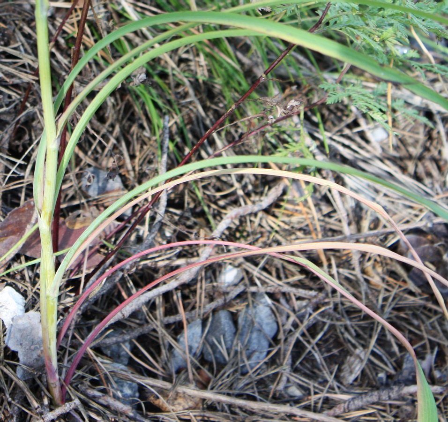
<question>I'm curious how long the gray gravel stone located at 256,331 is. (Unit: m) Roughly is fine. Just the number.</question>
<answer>0.03</answer>
